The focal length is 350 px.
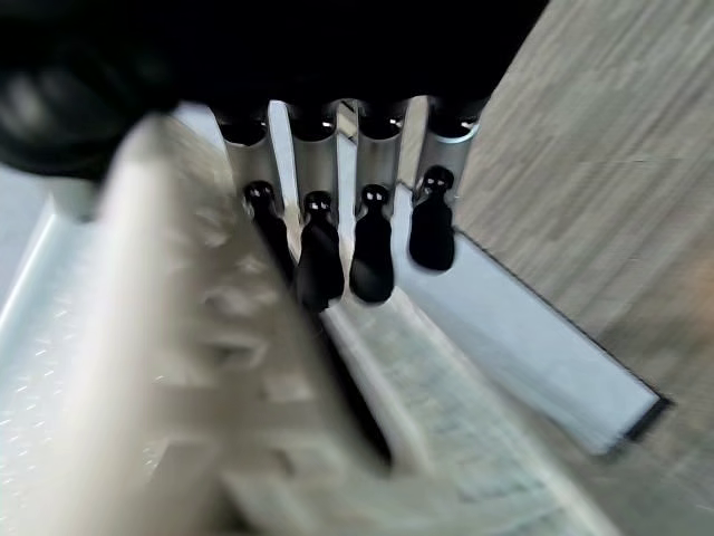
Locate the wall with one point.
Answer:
(190, 336)

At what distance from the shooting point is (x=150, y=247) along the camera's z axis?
137 mm

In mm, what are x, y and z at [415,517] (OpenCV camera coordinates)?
(25, 76, 115)

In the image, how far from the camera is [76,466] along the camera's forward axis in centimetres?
17.5

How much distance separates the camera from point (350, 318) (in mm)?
185

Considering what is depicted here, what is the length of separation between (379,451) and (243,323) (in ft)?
0.22

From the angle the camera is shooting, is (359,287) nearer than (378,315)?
Yes

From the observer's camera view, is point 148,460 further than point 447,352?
No

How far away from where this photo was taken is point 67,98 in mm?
69

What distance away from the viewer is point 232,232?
113mm

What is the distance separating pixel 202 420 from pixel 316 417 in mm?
31

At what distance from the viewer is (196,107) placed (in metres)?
0.07

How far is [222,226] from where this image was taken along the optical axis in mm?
113

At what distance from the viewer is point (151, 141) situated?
0.343 feet

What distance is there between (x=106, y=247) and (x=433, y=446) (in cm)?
15.1

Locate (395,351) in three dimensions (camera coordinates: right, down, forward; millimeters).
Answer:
(31, 37, 198)

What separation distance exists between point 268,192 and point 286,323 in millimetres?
42
